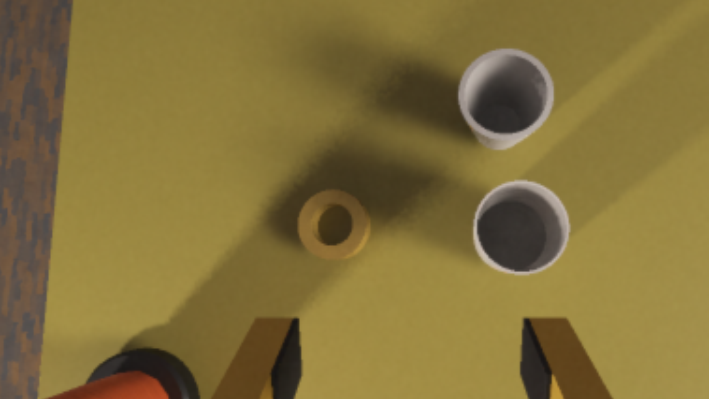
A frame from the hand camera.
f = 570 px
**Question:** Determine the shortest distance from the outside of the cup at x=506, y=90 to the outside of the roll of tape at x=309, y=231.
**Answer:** 99 mm.

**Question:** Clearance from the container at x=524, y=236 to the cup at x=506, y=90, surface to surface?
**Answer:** 27 mm.

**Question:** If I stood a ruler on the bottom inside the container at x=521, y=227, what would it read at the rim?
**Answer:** 83 mm.

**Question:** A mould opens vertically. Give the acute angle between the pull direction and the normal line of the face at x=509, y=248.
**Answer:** 0°.

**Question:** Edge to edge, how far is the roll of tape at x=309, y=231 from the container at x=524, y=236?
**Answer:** 79 mm.

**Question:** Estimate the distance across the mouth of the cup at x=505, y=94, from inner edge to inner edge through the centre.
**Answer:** 52 mm.

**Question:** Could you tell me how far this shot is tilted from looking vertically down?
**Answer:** 13°.

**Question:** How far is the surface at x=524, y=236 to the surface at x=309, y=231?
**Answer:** 162 mm.

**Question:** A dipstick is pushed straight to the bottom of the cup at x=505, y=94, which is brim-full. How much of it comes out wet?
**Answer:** 77 mm.

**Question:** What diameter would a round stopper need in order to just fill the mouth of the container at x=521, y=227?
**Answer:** 54 mm.

